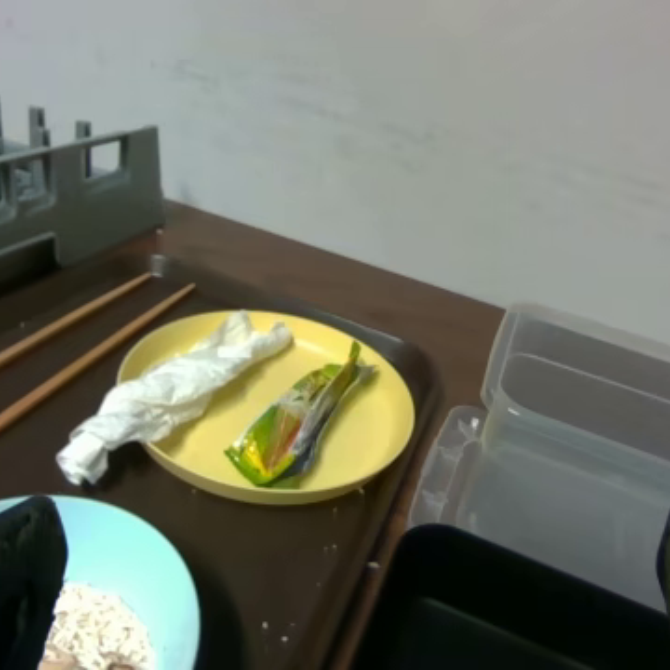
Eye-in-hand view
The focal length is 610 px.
Please state the horizontal and vertical adjustment that aligns the gripper's axis with the light blue bowl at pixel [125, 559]. Roughly is fine.
=> left: 0.09 m / down: 0.12 m
From the wrist camera view, how far is the plate at pixel [369, 430] from the fingertips? Roughly is fine.
=> around 0.29 m
